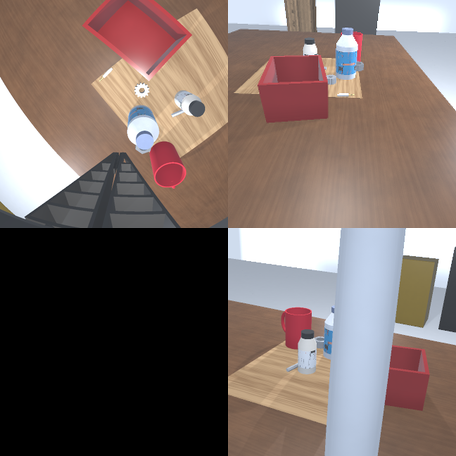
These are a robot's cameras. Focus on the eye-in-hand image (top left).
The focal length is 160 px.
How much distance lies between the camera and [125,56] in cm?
27.3

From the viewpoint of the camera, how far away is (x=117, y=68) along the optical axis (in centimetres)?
35.9

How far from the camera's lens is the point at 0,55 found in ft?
1.246

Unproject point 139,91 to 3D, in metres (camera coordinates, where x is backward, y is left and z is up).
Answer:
(-0.363, -0.058, 0.052)

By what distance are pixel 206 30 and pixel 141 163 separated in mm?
395

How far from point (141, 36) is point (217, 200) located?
0.617 meters

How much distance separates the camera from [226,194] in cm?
44.0

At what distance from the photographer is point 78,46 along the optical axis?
354 mm

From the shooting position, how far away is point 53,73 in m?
0.379

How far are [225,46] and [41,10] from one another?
48.5 centimetres

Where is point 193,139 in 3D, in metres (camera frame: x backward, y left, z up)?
(-0.389, -0.214, -0.070)

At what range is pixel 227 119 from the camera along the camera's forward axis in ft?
1.183

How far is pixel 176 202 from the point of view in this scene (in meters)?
0.464

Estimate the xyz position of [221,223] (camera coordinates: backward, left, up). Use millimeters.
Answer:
(-1115, -1066, -1170)

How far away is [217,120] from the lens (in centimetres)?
36.5
